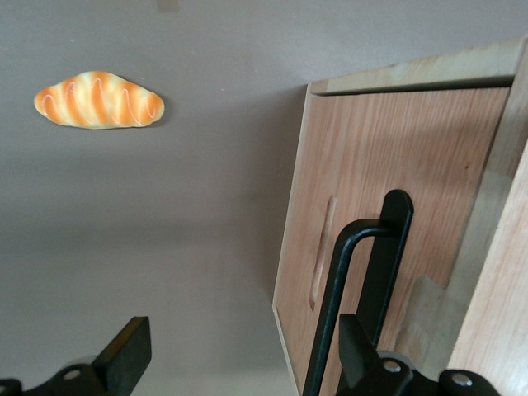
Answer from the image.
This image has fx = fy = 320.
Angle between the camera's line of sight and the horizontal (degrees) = 72
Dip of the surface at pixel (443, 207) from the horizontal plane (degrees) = 88
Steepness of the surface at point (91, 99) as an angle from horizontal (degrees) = 1
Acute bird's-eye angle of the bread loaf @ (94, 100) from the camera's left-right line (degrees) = 1
